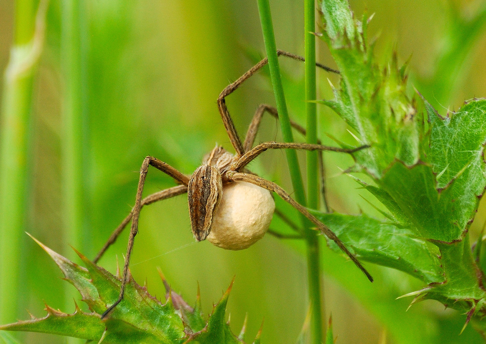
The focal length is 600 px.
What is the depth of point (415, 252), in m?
0.072
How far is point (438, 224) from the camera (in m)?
0.066
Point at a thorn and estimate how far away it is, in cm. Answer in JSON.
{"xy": [414, 292], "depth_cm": 6.8}
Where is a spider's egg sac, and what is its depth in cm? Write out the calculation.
Position in the image: (241, 216)
Endpoints: (221, 247), (260, 187)
Size in pixels = sqrt((260 - 221)**2 + (247 - 187)**2) = 72 px
Physical size ~ 1.0 cm
Depth = focal length * physical size / size in pixels = 600 * 1.0 / 72 = 8.3 cm
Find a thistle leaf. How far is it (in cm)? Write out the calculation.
Position in the image: (383, 244)
Endpoints: (308, 209), (442, 270)
Size in pixels = sqrt((442 - 308)**2 + (270 - 209)**2) = 147 px
Physical size ~ 1.8 cm
Depth = focal length * physical size / size in pixels = 600 * 1.8 / 147 = 7.3 cm
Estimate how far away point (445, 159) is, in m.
0.067
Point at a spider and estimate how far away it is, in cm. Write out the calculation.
Position in the image: (225, 178)
Endpoints: (95, 262), (338, 71)
Size in pixels = sqrt((338 - 95)**2 + (262 - 71)**2) = 309 px
Physical size ~ 4.6 cm
Depth = focal length * physical size / size in pixels = 600 * 4.6 / 309 = 8.9 cm
